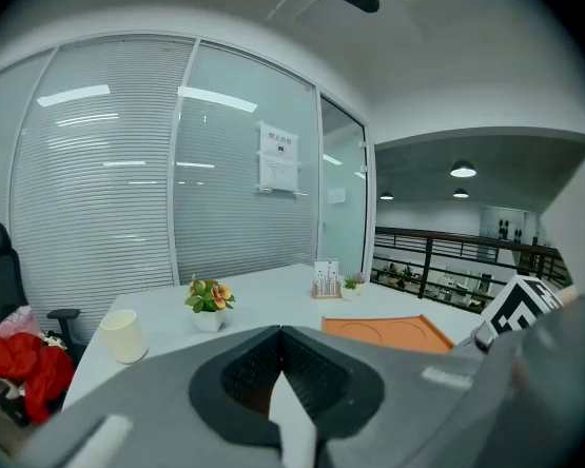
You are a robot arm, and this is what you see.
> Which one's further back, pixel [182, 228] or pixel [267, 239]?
Out of pixel [182, 228] and pixel [267, 239], the one further from the camera is pixel [267, 239].
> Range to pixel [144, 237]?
The camera's distance to pixel [144, 237] comes out to 61.4 cm.
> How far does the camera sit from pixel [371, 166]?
The camera is separated from pixel [371, 166] by 185.0 cm.
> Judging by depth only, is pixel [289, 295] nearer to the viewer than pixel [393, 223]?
yes
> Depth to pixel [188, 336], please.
The camera sees pixel [188, 336] at a depth of 29.0 cm.
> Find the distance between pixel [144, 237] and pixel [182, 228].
The distance of pixel [144, 237] from pixel [182, 228] is about 20.5 cm.
